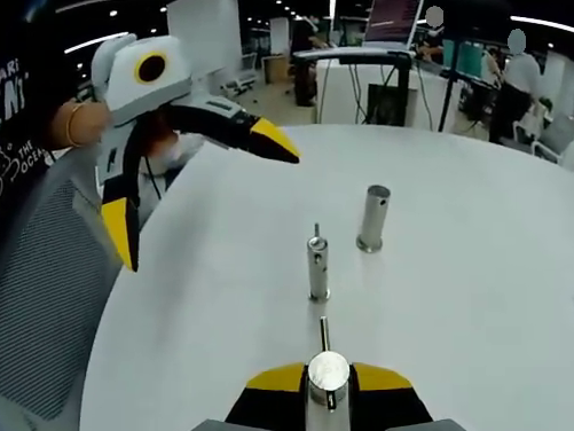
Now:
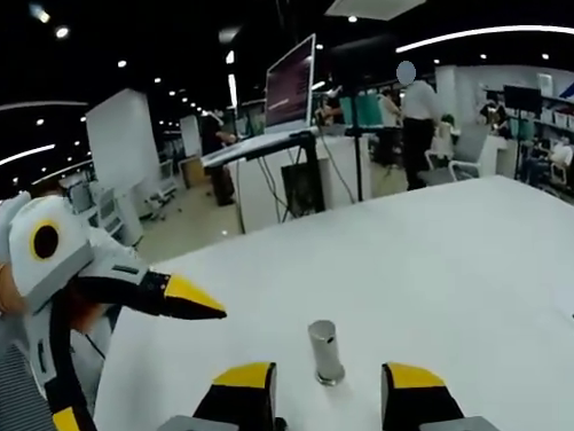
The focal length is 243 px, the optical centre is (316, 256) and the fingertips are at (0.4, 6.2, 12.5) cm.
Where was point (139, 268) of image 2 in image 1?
[232, 107]
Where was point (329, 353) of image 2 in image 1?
[377, 217]
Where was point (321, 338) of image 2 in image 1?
[376, 197]
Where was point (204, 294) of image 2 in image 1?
[286, 137]
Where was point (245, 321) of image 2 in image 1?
[306, 186]
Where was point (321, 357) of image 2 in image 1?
[368, 219]
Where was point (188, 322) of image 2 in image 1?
[260, 162]
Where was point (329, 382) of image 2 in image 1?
[366, 248]
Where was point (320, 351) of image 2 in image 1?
[370, 212]
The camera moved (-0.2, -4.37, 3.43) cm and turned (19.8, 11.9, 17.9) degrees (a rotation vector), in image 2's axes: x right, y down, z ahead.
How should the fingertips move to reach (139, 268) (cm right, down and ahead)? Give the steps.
Match in image 1: (232, 107)
Lens distortion: too large to triangulate
Depth by eye: about 15.1 cm
Right of the camera: about -13.8 cm
Down from the camera: about 0.9 cm
From the fingertips = (right, down, depth) - fingertips = (-13.8, 0.9, 15.1) - (0.4, 6.2, 12.5) = (-14.2, -5.3, 2.6) cm
Between the fingers? no
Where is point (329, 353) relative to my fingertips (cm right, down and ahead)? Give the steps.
Match in image 1: (377, 217)
Lens distortion: too large to triangulate
Depth by eye: about 16.9 cm
Right of the camera: about 0.9 cm
Down from the camera: about 7.1 cm
From the fingertips = (right, down, depth) - fingertips = (0.9, 7.1, 16.9) - (0.4, 6.2, 12.5) = (0.5, 0.9, 4.4) cm
Between the fingers? no
